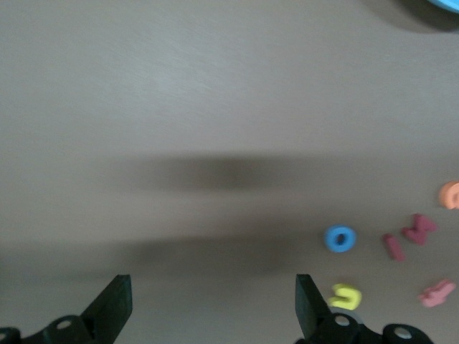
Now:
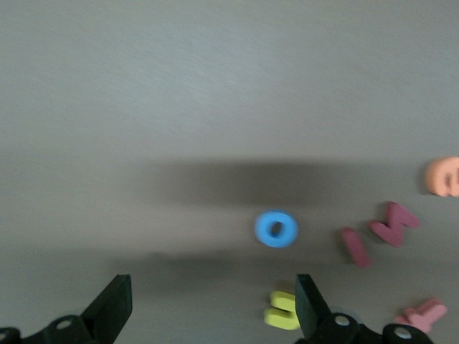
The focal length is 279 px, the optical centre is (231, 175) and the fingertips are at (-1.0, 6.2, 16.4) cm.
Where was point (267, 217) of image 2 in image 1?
[333, 231]
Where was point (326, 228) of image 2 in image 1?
[374, 235]
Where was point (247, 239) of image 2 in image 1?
[316, 247]
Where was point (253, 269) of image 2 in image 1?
[321, 269]
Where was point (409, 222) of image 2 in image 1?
[430, 227]
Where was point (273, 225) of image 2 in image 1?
[338, 236]
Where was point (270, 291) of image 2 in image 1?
[333, 284]
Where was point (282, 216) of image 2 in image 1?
[345, 229]
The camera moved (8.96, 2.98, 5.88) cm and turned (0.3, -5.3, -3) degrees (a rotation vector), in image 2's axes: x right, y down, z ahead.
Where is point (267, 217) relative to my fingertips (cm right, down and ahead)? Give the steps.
In image 1: (333, 231)
Lens distortion: small
Corrected for the turn = (333, 231) rotated by (-0.3, 5.3, 3) degrees = (360, 241)
Disparity in x = 360 − 267 = 93 px
Pixels from centre = 360 − 231 = 129 px
Depth = (focal length × move right − pixels from centre × move ahead) ÷ disparity = (279 × 8.96 − 129 × 5.88) ÷ 93 = (2499.84 − 758.52) ÷ 93 = 1741.32 ÷ 93 = 18.7 cm
Right of the camera = (x − centre x) × depth ÷ focal length = (267 − 231) × 18.7 ÷ 279 = 2.4 cm
Down from the camera = (y − centre y) × depth ÷ focal length = (217 − 175) × 18.7 ÷ 279 = 2.8 cm
From the fingertips = (right, down, depth) − fingertips = (2.4, 2.8, 18.7) − (-1.0, 6.2, 16.4) = (3.4, -3.4, 2.3) cm
Is that point where the fingertips would close? no
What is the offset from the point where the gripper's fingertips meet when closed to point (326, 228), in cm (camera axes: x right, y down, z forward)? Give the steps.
In image 1: (374, 235)
Lens distortion: small
Corrected for the turn = (374, 235) rotated by (-0.3, 5.3, 3) degrees = (405, 248)
Disparity in x = 405 − 326 = 79 px
Pixels from centre = 405 − 231 = 174 px
Depth = (focal length × move right − pixels from centre × move ahead) ÷ disparity = (279 × 8.96 − 174 × 5.88) ÷ 79 = (2499.84 − 1023.12) ÷ 79 = 1476.72 ÷ 79 = 18.7 cm
Right of the camera = (x − centre x) × depth ÷ focal length = (326 − 231) × 18.7 ÷ 279 = 6.4 cm
Down from the camera = (y − centre y) × depth ÷ focal length = (228 − 175) × 18.7 ÷ 279 = 3.6 cm
From the fingertips = (right, down, depth) − fingertips = (6.4, 3.6, 18.7) − (-1.0, 6.2, 16.4) = (7.4, -2.6, 2.3) cm
Is that point where the fingertips would close? no
